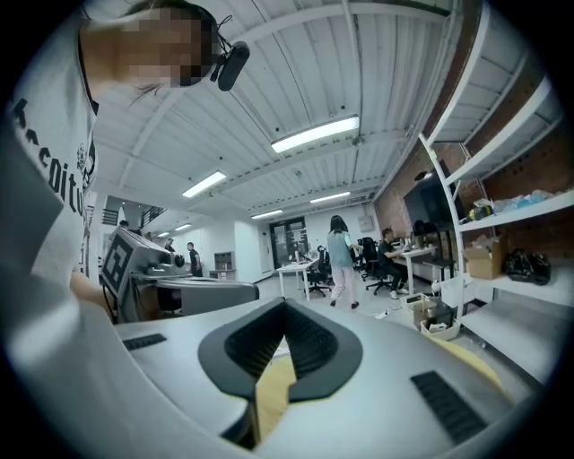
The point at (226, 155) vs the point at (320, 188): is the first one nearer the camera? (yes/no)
yes
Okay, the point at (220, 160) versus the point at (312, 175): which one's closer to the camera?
the point at (220, 160)
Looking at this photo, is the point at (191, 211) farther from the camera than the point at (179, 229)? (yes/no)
no
